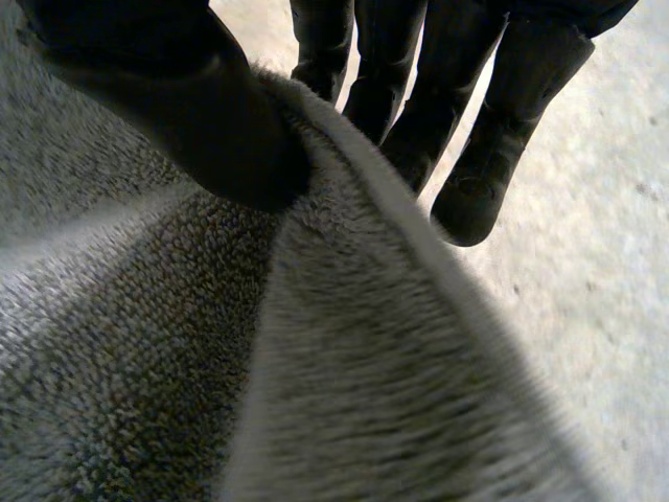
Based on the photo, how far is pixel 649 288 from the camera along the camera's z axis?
59.9 cm

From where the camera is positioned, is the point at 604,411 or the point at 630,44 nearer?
the point at 604,411

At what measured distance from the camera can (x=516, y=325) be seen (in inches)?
24.12

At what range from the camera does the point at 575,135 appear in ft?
2.223

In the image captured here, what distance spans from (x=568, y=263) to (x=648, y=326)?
0.447 feet

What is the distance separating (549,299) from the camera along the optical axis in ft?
2.026

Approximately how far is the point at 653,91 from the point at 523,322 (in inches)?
17.74

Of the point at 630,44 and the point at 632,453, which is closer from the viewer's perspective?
the point at 632,453

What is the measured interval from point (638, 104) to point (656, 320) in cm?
35.7

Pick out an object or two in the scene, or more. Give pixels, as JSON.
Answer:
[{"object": "towel", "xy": [209, 344]}]

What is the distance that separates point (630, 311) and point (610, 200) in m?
0.174

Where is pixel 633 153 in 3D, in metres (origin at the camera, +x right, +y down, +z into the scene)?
(0.488, -0.152, 0.656)

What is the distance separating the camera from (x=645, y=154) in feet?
2.139

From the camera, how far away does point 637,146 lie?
657 mm

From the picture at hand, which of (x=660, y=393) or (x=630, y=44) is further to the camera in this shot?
(x=630, y=44)

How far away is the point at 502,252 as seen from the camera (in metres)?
0.647

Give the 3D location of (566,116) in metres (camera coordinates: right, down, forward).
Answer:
(0.398, -0.221, 0.690)

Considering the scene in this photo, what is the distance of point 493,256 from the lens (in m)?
0.647
